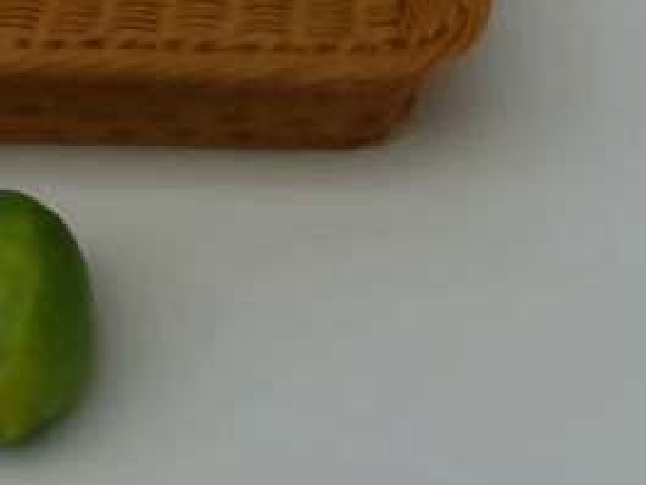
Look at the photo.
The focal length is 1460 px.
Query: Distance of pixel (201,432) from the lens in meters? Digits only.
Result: 0.463
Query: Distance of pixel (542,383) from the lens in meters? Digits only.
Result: 0.466
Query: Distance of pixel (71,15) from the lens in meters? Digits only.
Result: 0.604
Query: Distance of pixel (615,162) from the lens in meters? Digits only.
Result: 0.532
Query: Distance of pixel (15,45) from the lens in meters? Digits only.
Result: 0.498
